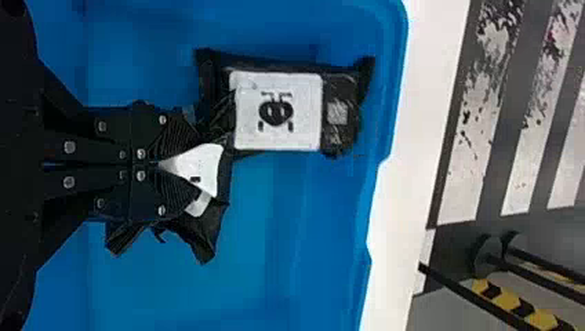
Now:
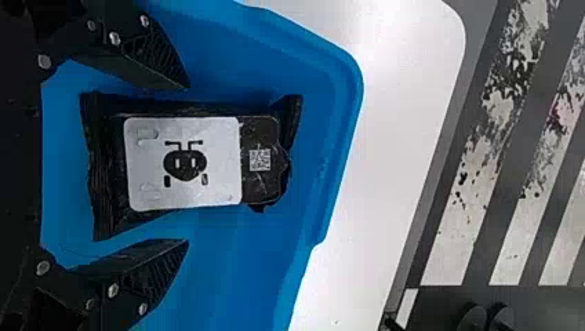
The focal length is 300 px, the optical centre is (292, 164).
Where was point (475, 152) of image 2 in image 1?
[475, 89]
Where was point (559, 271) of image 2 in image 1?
[565, 193]
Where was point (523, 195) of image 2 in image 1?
[526, 124]
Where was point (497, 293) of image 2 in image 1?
[509, 221]
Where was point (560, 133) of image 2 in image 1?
[557, 56]
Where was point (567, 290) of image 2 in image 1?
[574, 210]
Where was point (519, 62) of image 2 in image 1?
out of view
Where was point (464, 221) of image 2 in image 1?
[471, 158]
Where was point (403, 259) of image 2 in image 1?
hidden
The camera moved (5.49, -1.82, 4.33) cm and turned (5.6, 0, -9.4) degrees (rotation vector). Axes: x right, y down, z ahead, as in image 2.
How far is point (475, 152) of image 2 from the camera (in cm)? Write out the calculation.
Match in image 1: (475, 89)
Lens distortion: small
Corrected for the turn = (475, 89) rotated by (-5.6, 0, 9.4) degrees = (480, 150)
Parallax in x = 480 - 475 = 5 px, too small to triangulate
Depth: about 162.8 cm
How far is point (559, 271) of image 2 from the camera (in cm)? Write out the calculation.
Match in image 1: (565, 193)
Lens distortion: small
Corrected for the turn = (565, 193) rotated by (-5.6, 0, 9.4) degrees = (560, 268)
Parallax in y = 268 - 271 = -3 px, too small to triangulate
Depth: about 249.5 cm
